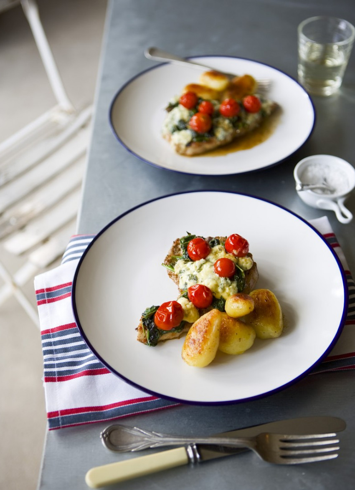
the cherry tomato at [168, 315] span across	1.1 inches
depth to the small spoon at [313, 186]	32.7 inches
length of the golden potato wedge at [202, 340]	2.2 inches
